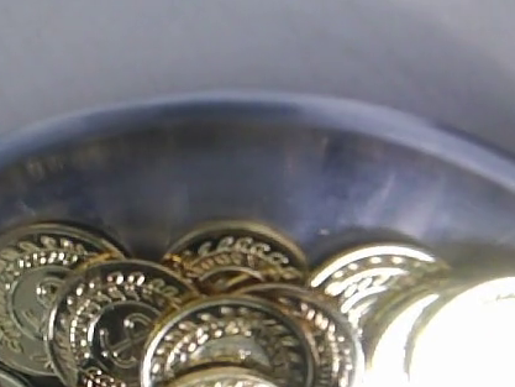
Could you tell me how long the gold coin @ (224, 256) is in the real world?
Maybe 2.4 cm.
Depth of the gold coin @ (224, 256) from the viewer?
Depth: 11.0 cm.
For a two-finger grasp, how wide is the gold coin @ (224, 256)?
Best guess: 1.2 cm.
